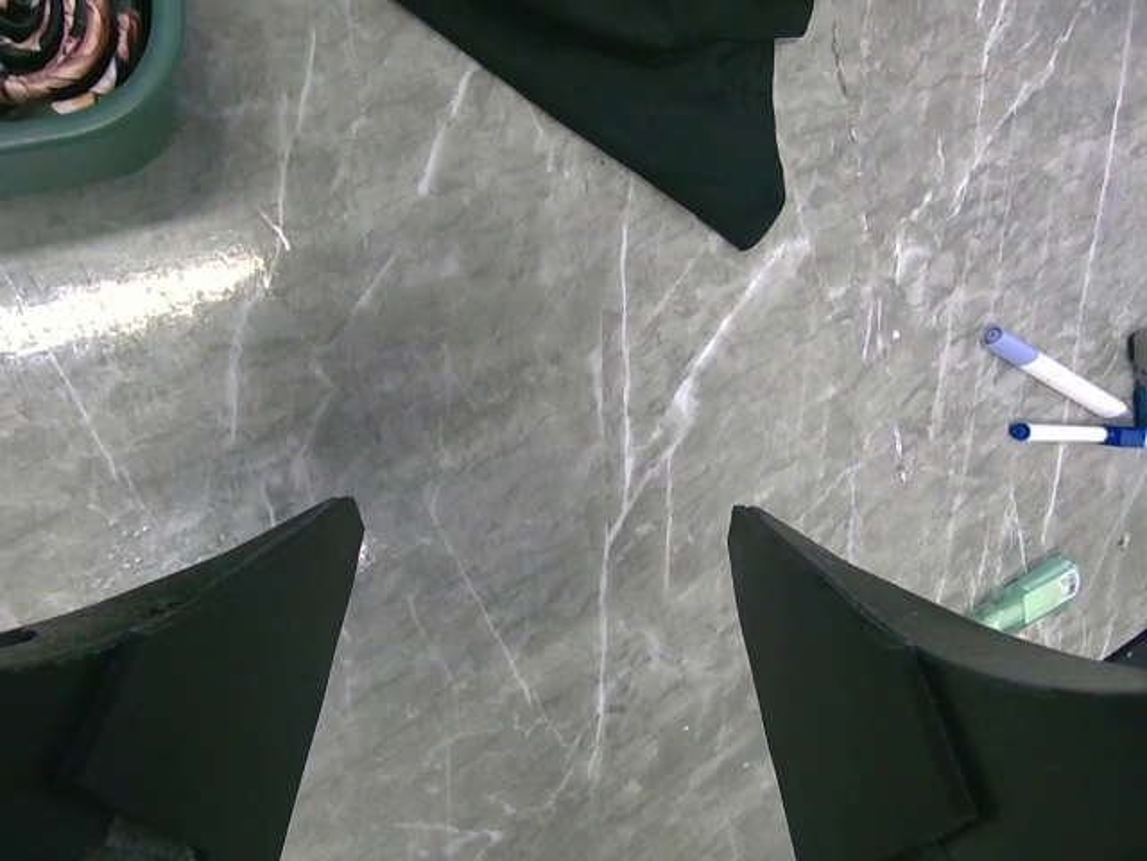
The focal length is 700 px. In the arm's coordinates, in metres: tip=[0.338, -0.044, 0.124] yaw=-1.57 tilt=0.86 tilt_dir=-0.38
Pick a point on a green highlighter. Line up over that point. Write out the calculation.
Green highlighter: pixel (1036, 592)
Where the gripper would land: (432, 453)
Offset right in the picture ≈ 0.336 m
Offset up in the picture ≈ -0.090 m
Picture right, in the arm's axes = (cos(yaw), sin(yaw)) = (cos(-1.57), sin(-1.57)) = (0.001, -1.000)
Picture up, in the arm's axes = (-sin(yaw), cos(yaw)) = (1.000, 0.001)
Move = offset right * picture right + offset up * picture up = 0.336 * (0.001, -1.000) + (-0.090) * (1.000, 0.001) = (-0.090, -0.336) m
New position = tip + move = (0.338, -0.044) + (-0.090, -0.336) = (0.248, -0.380) m
Length of the move = sqrt((-0.090)^2 + (-0.336)^2) = 0.348 m
Lined up to begin with (within 0.02 m)? 0.348 >= 0.02, so no
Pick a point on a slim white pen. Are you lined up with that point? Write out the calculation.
Slim white pen: pixel (997, 341)
Where the gripper would land: (432, 453)
Offset right in the picture ≈ 0.286 m
Offset up in the picture ≈ 0.048 m
Picture right, in the arm's axes = (cos(yaw), sin(yaw)) = (cos(-1.57), sin(-1.57)) = (0.001, -1.000)
Picture up, in the arm's axes = (-sin(yaw), cos(yaw)) = (1.000, 0.001)
Move = offset right * picture right + offset up * picture up = 0.286 * (0.001, -1.000) + 0.048 * (1.000, 0.001) = (0.048, -0.286) m
New position = tip + move = (0.338, -0.044) + (0.048, -0.286) = (0.386, -0.330) m
Length of the move = sqrt(0.048^2 + (-0.286)^2) = 0.290 m
Lined up (within 0.02 m)? 0.290 >= 0.02, so no
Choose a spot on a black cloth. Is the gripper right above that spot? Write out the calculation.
Black cloth: pixel (664, 81)
Where the gripper would land: (432, 453)
Offset right in the picture ≈ 0.083 m
Offset up in the picture ≈ 0.137 m
Picture right, in the arm's axes = (cos(yaw), sin(yaw)) = (cos(-1.57), sin(-1.57)) = (0.001, -1.000)
Picture up, in the arm's axes = (-sin(yaw), cos(yaw)) = (1.000, 0.001)
Move = offset right * picture right + offset up * picture up = 0.083 * (0.001, -1.000) + 0.137 * (1.000, 0.001) = (0.137, -0.083) m
New position = tip + move = (0.338, -0.044) + (0.137, -0.083) = (0.475, -0.127) m
Length of the move = sqrt(0.137^2 + (-0.083)^2) = 0.160 m
Lined up (within 0.02 m)? 0.160 >= 0.02, so no
